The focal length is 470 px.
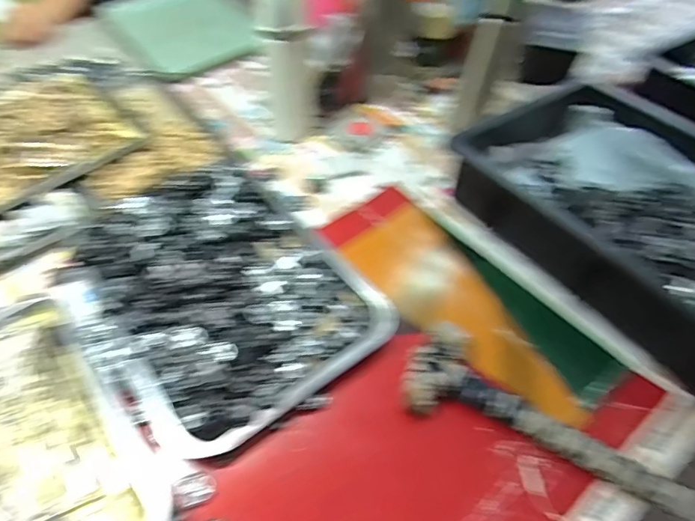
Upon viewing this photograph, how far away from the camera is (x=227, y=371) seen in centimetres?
45.1

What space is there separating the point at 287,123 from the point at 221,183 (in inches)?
6.42

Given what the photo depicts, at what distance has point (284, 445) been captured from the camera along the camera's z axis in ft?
1.430

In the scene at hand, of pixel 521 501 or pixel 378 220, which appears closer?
pixel 521 501

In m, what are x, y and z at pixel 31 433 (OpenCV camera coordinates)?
(-0.304, 0.166, 0.424)

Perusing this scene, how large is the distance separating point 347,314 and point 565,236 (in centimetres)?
24.1

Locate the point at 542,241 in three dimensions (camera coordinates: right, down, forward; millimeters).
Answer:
(216, -21, 544)

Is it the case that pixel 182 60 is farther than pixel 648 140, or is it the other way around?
pixel 182 60

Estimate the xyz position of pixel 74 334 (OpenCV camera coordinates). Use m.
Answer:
(-0.296, 0.080, 0.482)

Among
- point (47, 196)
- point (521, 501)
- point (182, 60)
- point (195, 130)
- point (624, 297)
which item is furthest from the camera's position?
point (182, 60)

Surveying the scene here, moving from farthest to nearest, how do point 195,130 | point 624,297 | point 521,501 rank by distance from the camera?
point 195,130
point 624,297
point 521,501

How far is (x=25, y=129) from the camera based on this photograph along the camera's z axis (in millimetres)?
591

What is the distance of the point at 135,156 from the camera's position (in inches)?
25.52

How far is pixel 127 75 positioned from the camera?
800mm

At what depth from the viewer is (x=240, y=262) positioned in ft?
1.806

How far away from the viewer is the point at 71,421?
1.418ft

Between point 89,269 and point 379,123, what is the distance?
1.514ft

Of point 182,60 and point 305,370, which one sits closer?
point 305,370

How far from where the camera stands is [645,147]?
627 millimetres

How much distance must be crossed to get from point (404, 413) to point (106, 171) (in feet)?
1.655

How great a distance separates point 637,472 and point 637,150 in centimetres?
40.3

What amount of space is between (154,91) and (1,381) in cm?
52.7

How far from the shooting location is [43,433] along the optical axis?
425 mm
